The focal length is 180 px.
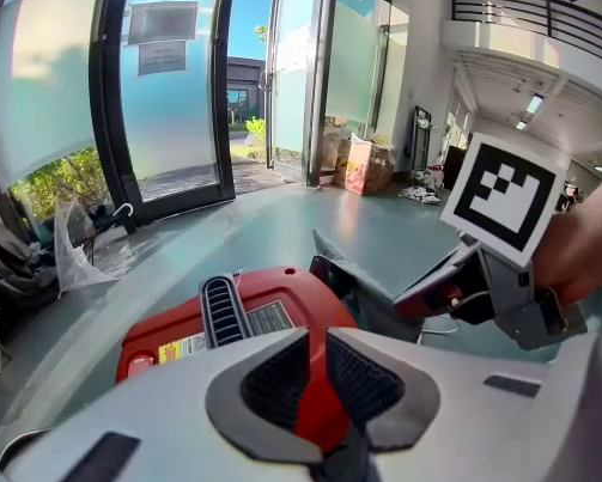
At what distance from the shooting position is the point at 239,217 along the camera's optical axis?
1.189 metres

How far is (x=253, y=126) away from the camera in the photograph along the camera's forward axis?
310.9cm

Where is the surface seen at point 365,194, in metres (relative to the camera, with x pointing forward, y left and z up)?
(1.712, -0.641, 0.474)

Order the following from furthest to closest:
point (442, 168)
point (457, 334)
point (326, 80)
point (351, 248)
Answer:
1. point (442, 168)
2. point (326, 80)
3. point (351, 248)
4. point (457, 334)

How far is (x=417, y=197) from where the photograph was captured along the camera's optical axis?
1743 mm

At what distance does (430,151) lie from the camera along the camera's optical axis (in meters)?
2.535

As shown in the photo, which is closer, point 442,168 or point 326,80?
point 326,80

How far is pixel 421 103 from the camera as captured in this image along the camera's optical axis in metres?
1.788

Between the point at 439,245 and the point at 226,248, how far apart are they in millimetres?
1314

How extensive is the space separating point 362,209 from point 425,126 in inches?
64.60

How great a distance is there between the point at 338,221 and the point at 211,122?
1.088 meters

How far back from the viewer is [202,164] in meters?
1.163

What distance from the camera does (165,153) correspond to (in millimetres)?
981

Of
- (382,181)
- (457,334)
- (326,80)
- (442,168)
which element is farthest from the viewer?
(442,168)

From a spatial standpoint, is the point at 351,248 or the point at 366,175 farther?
the point at 366,175

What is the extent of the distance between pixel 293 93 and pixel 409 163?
1916 mm

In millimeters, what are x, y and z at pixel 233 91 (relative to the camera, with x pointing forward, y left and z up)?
(3080, 1444, 3091)

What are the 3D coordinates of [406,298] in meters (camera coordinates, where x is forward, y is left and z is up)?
(0.169, -0.112, -0.062)

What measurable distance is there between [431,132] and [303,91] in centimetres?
226.5

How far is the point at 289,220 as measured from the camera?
1162 millimetres

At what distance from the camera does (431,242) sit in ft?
3.429

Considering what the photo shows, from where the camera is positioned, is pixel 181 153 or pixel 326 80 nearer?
pixel 181 153

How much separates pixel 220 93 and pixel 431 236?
68.29 inches
